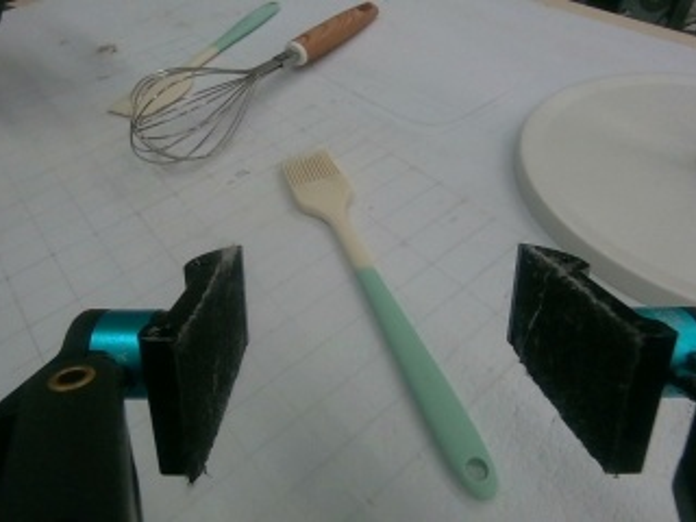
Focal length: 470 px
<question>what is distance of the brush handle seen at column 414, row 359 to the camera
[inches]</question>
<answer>7.6 in from the camera.</answer>
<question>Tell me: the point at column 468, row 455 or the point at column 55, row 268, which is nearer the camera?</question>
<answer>It's the point at column 468, row 455.</answer>
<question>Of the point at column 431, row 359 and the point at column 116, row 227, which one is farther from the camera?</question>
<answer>My answer is the point at column 116, row 227.</answer>
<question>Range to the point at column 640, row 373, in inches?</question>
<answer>About 2.8 in.</answer>
